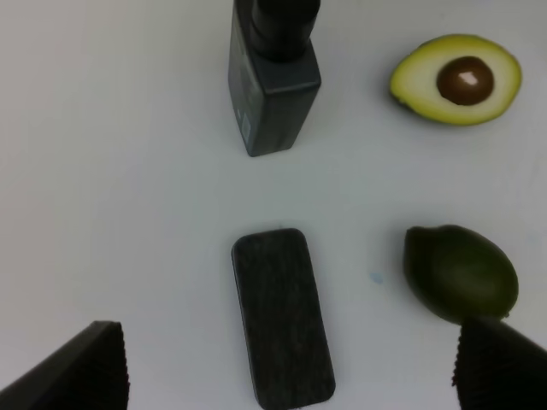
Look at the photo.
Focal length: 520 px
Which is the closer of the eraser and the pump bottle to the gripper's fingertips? The pump bottle.
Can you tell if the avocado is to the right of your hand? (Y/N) Y.
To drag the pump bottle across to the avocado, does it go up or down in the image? Down.
